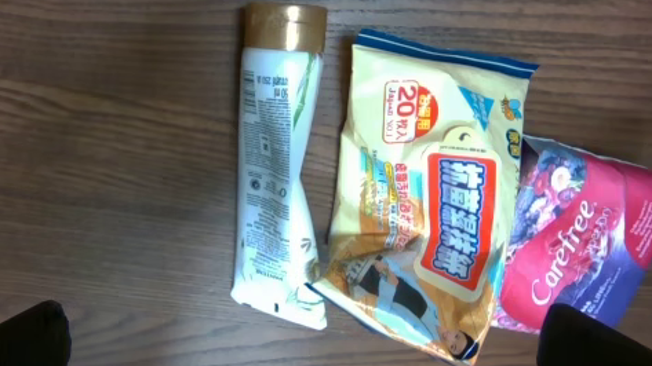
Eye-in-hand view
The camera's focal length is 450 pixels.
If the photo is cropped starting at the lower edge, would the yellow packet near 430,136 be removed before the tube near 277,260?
No.

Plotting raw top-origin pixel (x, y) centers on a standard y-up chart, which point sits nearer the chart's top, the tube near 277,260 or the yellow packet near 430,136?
The tube.

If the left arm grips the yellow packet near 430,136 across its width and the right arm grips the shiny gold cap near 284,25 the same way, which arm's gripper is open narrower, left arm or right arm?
Right arm.

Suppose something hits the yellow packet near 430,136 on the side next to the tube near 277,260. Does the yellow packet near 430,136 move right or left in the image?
Right.

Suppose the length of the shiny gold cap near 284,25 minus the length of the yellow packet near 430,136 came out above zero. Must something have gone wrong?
Yes.

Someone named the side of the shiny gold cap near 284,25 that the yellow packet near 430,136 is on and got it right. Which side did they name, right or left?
Right.

